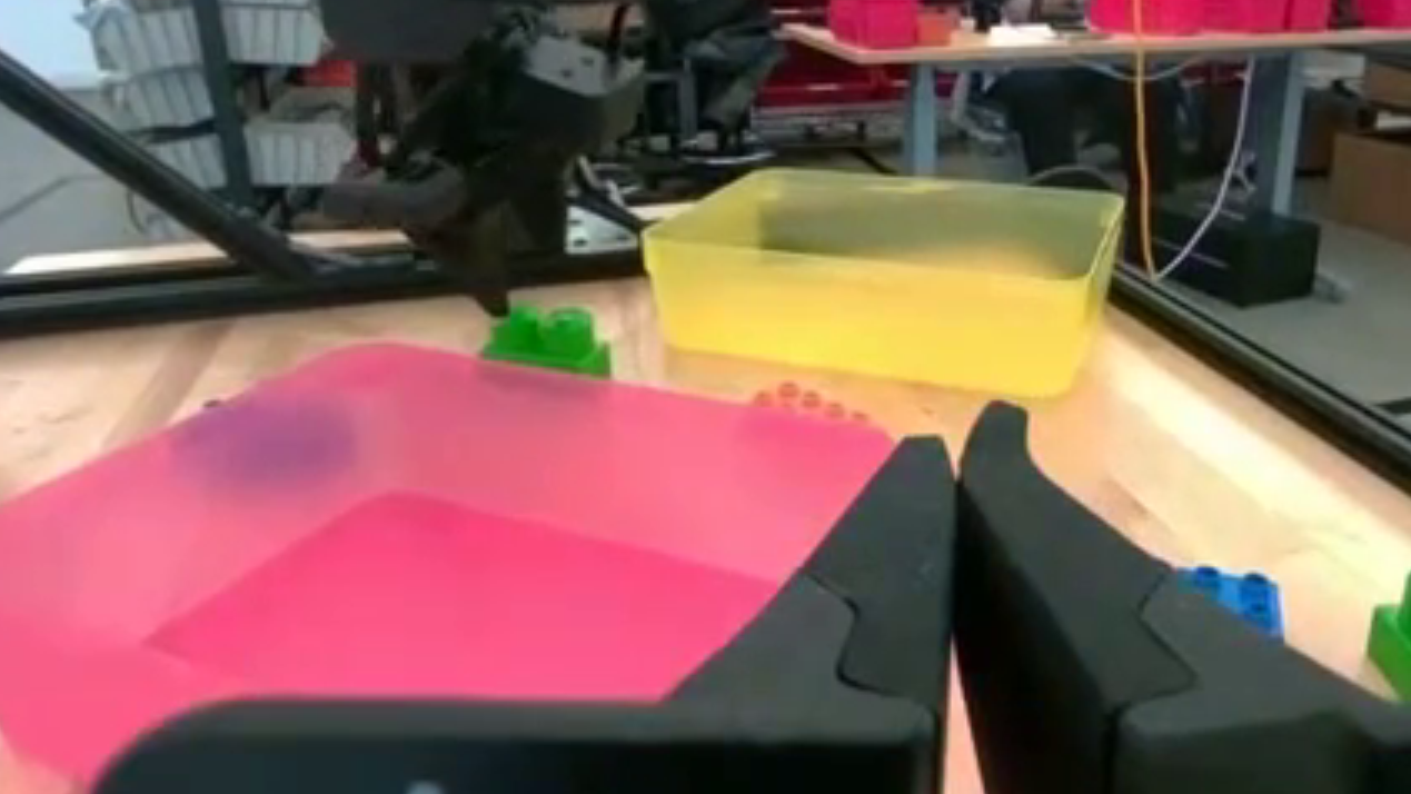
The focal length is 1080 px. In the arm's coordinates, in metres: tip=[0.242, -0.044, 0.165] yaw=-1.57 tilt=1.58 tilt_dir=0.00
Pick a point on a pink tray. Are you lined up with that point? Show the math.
Pink tray: pixel (435, 522)
Where the gripper would land, going straight down: below the image
Offset right in the image ≈ -0.179 m
Offset up in the image ≈ 0.294 m
Image right, in the arm's axes = (cos(yaw), sin(yaw)) = (cos(-1.57), sin(-1.57)) = (0.001, -1.000)
Image up, in the arm's axes = (-sin(yaw), cos(yaw)) = (1.000, 0.001)
Move = offset right × image right + offset up × image up = -0.179 × (0.001, -1.000) + 0.294 × (1.000, 0.001) = (0.294, 0.179) m
Target = tip + move = (0.242, -0.044) + (0.294, 0.179) = (0.536, 0.135) m
Length of the move = √(0.294² + 0.179²) = 0.344 m
Lined up (within 0.02 m)? 0.344 ≥ 0.02, so no
